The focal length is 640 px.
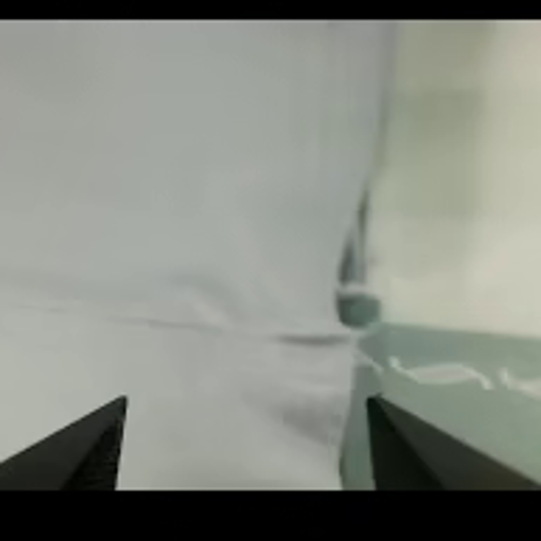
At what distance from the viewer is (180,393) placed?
0.298 meters

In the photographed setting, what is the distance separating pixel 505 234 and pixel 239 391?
134mm

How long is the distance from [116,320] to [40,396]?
0.089m

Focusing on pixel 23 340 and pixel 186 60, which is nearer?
pixel 186 60

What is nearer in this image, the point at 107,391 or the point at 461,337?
the point at 461,337

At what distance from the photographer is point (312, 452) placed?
0.931ft

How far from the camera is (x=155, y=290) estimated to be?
27.0 centimetres

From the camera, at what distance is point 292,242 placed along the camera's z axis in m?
0.232

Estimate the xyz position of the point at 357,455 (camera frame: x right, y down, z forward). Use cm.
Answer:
(3.7, 7.9, 27.3)

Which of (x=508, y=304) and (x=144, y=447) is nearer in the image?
(x=508, y=304)

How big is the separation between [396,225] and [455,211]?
19mm

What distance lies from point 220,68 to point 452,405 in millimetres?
146

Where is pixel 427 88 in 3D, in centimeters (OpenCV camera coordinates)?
(4.5, -5.2, 18.9)

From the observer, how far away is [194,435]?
0.309m

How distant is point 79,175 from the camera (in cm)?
25.2

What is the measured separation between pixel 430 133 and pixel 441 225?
31mm

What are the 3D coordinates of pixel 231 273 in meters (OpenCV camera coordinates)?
(-0.015, 0.001, 0.250)

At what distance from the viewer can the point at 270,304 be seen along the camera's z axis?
0.824 ft

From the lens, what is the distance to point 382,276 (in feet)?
0.740

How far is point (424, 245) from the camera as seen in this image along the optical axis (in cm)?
21.4

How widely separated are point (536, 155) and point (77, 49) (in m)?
0.152
